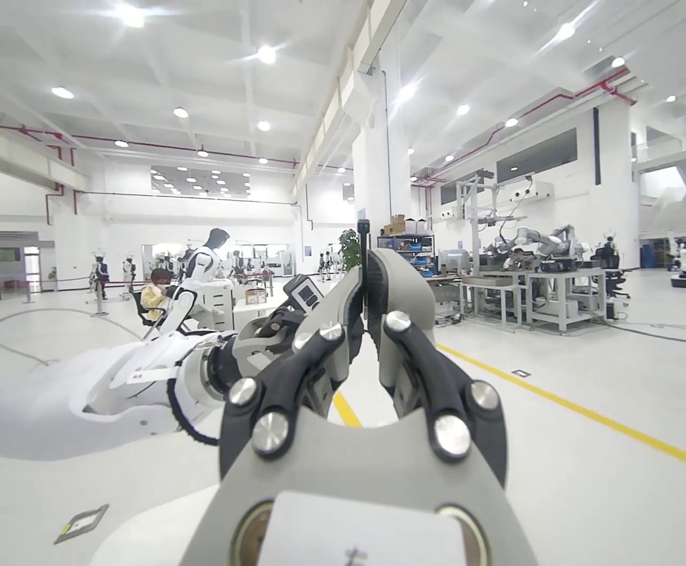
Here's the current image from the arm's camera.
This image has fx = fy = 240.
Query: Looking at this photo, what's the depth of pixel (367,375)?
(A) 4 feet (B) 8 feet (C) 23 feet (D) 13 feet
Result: (B) 8 feet
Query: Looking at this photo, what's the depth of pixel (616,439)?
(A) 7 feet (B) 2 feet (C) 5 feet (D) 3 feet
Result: (C) 5 feet
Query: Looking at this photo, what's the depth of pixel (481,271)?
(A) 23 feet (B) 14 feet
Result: (B) 14 feet
